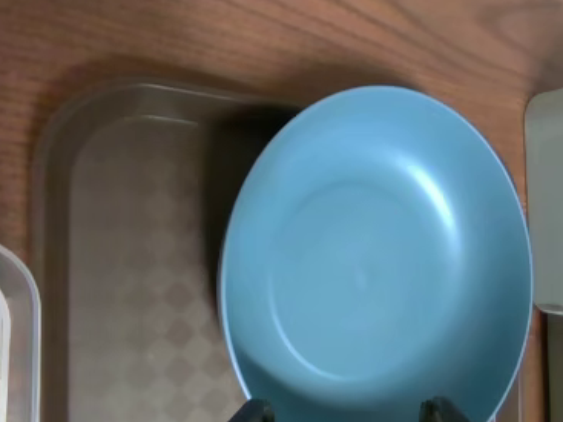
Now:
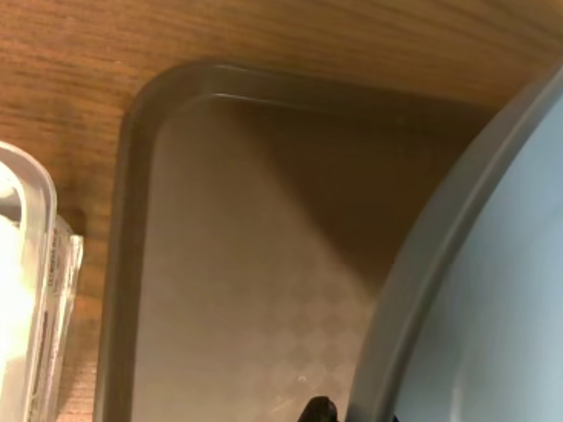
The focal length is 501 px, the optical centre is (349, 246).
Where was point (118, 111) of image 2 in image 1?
[19, 136]
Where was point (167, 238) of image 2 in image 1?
[95, 286]
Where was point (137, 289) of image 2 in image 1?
[64, 349]
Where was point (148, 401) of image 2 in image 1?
out of view
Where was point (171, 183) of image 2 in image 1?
[94, 221]
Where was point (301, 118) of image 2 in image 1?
[235, 141]
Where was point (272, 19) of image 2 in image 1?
[196, 26]
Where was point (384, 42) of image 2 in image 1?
[313, 56]
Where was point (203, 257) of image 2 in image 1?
[139, 302]
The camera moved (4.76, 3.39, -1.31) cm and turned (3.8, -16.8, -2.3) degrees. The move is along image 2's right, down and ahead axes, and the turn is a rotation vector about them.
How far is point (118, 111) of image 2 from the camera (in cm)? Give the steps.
In image 1: (19, 136)
Lens distortion: small
With the camera's turn undone = (19, 136) rotated by (-3.8, 16.8, 2.3) degrees = (206, 174)
Parallax in x = 206 - 118 = 88 px
Pixels from centre = 206 - 349 = -143 px
Depth = (focal length * move right - pixels from centre * move ahead) / parallax = (501 * 4.76 - (-143) * (-1.31)) / 88 = (2384.76 - 187.33) / 88 = 2197.43 / 88 = 25.0 cm
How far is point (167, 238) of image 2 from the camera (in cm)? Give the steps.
In image 1: (95, 286)
Lens distortion: small
With the camera's turn undone = (95, 286) rotated by (-3.8, 16.8, 2.3) degrees = (257, 308)
Parallax in x = 257 - 167 = 90 px
Pixels from centre = 257 - 349 = -92 px
Depth = (focal length * move right - pixels from centre * move ahead) / parallax = (501 * 4.76 - (-92) * (-1.31)) / 90 = (2384.76 - 120.52) / 90 = 2264.24 / 90 = 25.2 cm
